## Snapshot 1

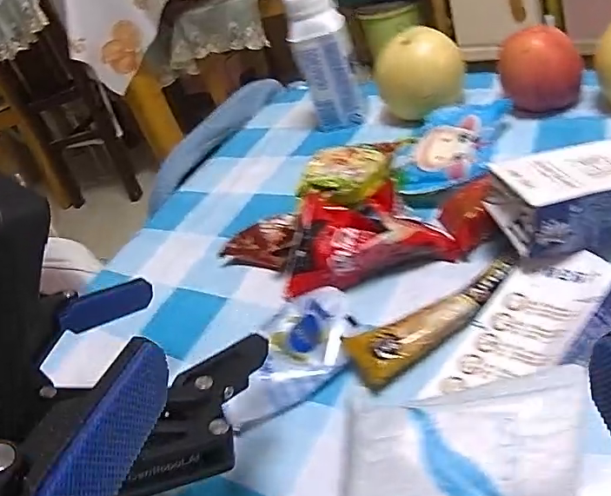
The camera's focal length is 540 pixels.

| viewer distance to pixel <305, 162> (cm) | 47 |
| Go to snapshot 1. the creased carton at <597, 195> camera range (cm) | 23 |
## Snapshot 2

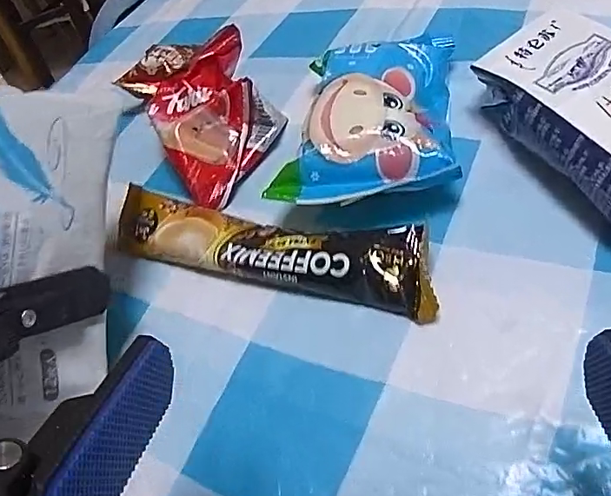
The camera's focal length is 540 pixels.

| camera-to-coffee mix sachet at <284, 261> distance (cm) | 20 |
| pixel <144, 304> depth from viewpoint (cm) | 23 |
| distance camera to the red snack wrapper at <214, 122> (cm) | 25 |
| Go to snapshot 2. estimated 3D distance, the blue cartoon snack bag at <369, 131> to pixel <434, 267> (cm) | 6 |
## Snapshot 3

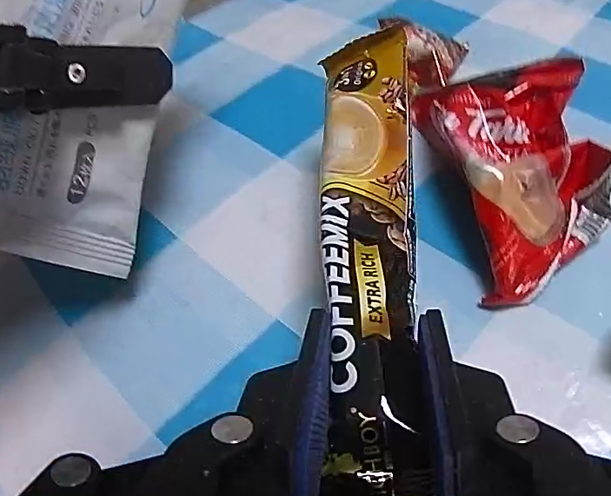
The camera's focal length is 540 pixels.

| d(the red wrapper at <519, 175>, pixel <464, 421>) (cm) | 11 |
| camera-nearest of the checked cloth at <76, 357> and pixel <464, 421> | pixel <464, 421> |
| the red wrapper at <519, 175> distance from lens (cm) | 17 |
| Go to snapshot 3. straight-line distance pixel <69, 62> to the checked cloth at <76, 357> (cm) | 10 |
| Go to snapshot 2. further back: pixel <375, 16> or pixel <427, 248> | pixel <375, 16> |
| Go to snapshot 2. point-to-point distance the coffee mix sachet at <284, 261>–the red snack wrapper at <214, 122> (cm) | 9 |
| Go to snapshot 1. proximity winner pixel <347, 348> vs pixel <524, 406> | pixel <524, 406> |
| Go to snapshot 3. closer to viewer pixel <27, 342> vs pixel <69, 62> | pixel <69, 62> |
